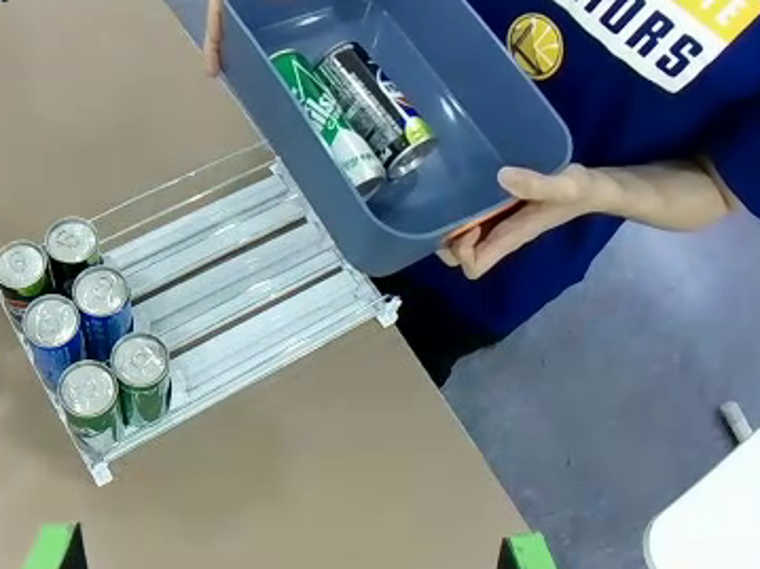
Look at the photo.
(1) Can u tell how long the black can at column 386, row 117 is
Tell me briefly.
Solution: It's 11.8 cm long.
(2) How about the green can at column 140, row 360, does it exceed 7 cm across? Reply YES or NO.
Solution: NO.
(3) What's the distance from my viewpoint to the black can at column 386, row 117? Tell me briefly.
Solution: Its depth is about 58.9 cm.
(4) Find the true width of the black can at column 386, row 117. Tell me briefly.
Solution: I'd estimate 4.7 cm.
